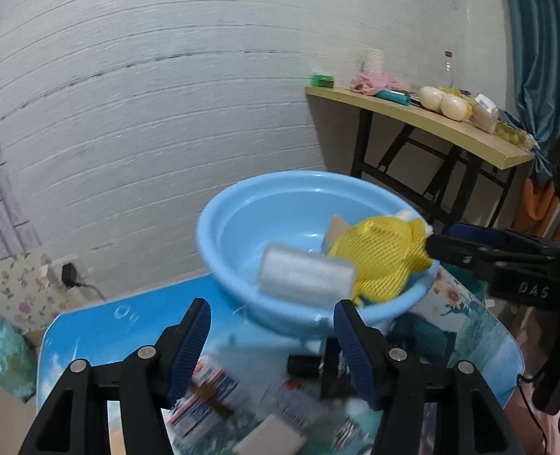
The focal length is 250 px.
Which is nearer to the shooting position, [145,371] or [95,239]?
[145,371]

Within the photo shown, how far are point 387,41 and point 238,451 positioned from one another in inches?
44.48

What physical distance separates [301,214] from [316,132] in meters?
0.528

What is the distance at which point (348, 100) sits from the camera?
54.7 centimetres

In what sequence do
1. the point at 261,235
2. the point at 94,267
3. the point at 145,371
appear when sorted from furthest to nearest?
the point at 94,267 → the point at 261,235 → the point at 145,371

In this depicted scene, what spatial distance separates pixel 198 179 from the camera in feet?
2.239

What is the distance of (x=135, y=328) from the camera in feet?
0.782

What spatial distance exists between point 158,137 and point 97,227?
314 mm

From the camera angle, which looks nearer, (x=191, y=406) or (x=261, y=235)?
(x=191, y=406)

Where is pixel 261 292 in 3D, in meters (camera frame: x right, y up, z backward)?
(-0.012, -0.045, -0.169)

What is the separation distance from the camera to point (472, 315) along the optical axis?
25.5 cm

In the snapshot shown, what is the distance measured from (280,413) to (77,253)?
29.66 inches

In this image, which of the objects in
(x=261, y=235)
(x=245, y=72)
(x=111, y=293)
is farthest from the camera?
(x=111, y=293)

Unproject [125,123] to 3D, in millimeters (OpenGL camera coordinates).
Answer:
(-376, 263, -492)

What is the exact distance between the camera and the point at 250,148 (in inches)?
27.94

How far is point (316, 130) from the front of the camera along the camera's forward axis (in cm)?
78.2

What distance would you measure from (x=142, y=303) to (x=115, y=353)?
7.7 centimetres

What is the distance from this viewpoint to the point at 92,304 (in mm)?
685

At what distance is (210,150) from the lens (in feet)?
2.142

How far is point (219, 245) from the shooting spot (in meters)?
0.252

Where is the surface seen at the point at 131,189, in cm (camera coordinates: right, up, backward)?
(-40.3, 10.9, -59.0)

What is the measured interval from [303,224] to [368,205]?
98mm
